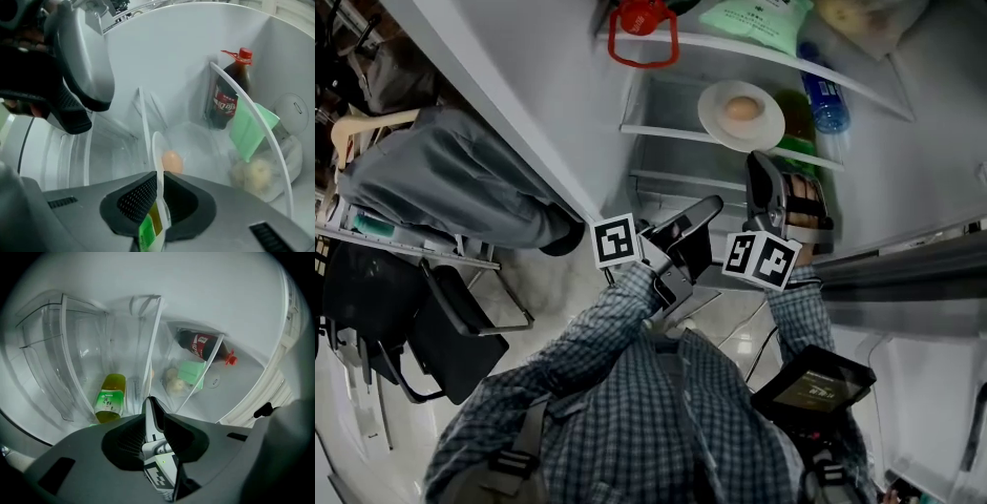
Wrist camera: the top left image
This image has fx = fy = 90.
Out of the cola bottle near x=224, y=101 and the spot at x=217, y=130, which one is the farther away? The spot at x=217, y=130 is further.
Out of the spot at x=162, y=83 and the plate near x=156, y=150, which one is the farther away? The spot at x=162, y=83 is further.
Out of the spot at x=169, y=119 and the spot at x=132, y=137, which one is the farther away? The spot at x=132, y=137 is further.
